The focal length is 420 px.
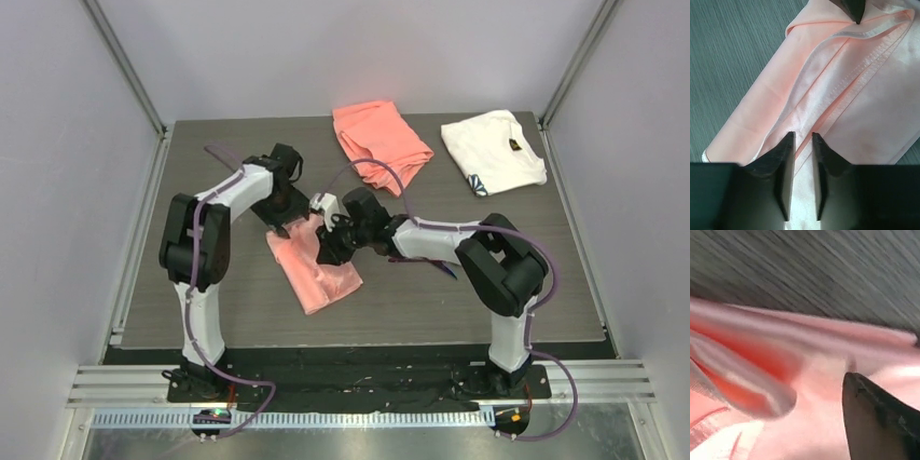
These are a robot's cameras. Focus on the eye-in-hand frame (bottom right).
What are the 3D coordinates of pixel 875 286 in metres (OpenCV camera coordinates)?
(0.024, -0.021, 0.147)

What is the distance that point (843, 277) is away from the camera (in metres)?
0.142

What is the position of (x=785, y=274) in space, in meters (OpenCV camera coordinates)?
(-0.007, -0.023, 0.137)

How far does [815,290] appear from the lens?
0.144 metres

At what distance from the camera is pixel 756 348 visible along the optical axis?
14.8cm

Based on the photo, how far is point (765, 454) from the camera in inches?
7.85

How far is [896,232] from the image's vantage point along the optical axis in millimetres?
134

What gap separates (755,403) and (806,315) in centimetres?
3.7

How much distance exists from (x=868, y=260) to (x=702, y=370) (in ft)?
0.218

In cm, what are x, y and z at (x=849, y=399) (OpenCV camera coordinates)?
(1.4, 1.8, 14.0)

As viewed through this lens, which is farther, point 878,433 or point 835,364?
point 835,364

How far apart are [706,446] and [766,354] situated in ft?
0.187

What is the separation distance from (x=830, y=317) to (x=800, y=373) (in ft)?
0.080

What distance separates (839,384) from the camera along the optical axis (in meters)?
0.170

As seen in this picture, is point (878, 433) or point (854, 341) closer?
point (878, 433)

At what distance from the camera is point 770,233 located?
126 mm

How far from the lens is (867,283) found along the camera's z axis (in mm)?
146

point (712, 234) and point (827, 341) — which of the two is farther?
point (827, 341)

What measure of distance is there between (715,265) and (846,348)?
0.189ft

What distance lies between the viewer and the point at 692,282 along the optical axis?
0.434 ft
